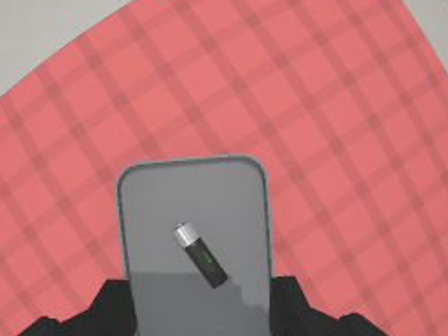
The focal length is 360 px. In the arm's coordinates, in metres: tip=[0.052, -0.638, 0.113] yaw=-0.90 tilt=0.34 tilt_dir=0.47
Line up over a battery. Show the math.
Battery: at (200, 254)
Going straight down, the gripper lands at: (199, 245)
Gap right in the picture ≈ 0.001 m
Gap up in the picture ≈ -0.006 m
Picture right, in the arm's axes = (cos(yaw), sin(yaw)) = (cos(-0.90), sin(-0.90)) = (0.622, -0.783)
Picture up, in the arm's axes = (-sin(yaw), cos(yaw)) = (0.783, 0.622)
Move = gap right · picture right + gap up · picture up = 0.001 · (0.622, -0.783) + (-0.006) · (0.783, 0.622) = (-0.004, -0.005) m
New position = tip + move = (0.052, -0.638) + (-0.004, -0.005) = (0.048, -0.643) m
Length of the move = √((-0.004)² + (-0.005)²) = 0.006 m
Already lined up (within 0.02 m)? 0.006 < 0.02, so yes
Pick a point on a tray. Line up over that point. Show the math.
Tray: at (172, 280)
Going straight down, the gripper lands at: (199, 245)
Gap right in the picture ≈ -0.020 m
Gap up in the picture ≈ -0.029 m
Picture right, in the arm's axes = (cos(yaw), sin(yaw)) = (cos(-0.90), sin(-0.90)) = (0.622, -0.783)
Picture up, in the arm's axes = (-sin(yaw), cos(yaw)) = (0.783, 0.622)
Move = gap right · picture right + gap up · picture up = -0.020 · (0.622, -0.783) + (-0.029) · (0.783, 0.622) = (-0.035, -0.002) m
New position = tip + move = (0.052, -0.638) + (-0.035, -0.002) = (0.017, -0.640) m
Length of the move = √((-0.035)² + (-0.002)²) = 0.035 m
Already lined up (within 0.02 m)? 0.035 ≥ 0.02, so no
